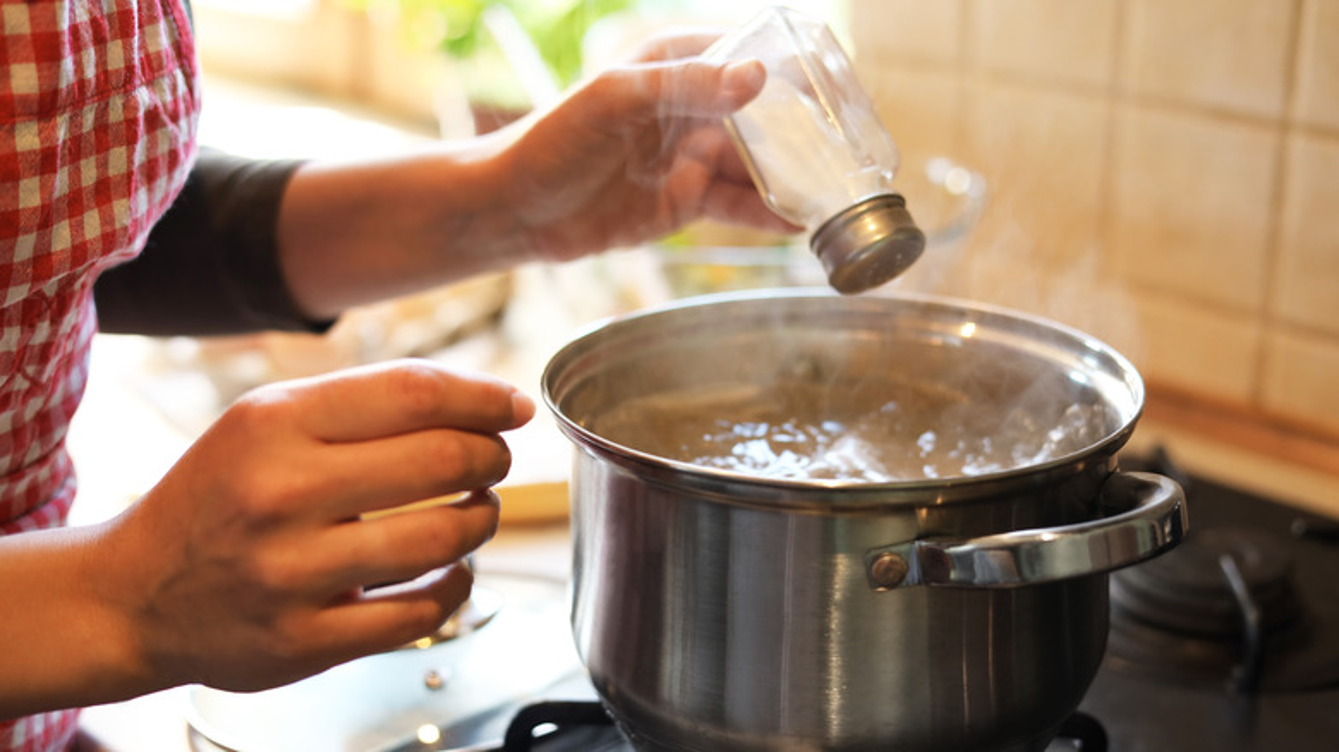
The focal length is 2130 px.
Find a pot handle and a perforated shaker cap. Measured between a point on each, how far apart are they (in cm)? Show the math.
Pot handle: pixel (1044, 545), depth ~ 67.4 cm
Perforated shaker cap: pixel (867, 244), depth ~ 79.2 cm
Offset in the image plane ~ 11.2 cm
Depth offset = 79.2 - 67.4 = 11.8 cm
Straight-line distance = sqrt(offset in the image plane**2 + depth offset**2) = sqrt(11.2**2 + 11.8**2) = 16.3 cm
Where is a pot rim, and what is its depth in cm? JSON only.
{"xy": [840, 488], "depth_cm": 67.3}
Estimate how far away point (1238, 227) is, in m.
1.155
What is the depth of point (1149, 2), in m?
1.165
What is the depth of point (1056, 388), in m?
0.839
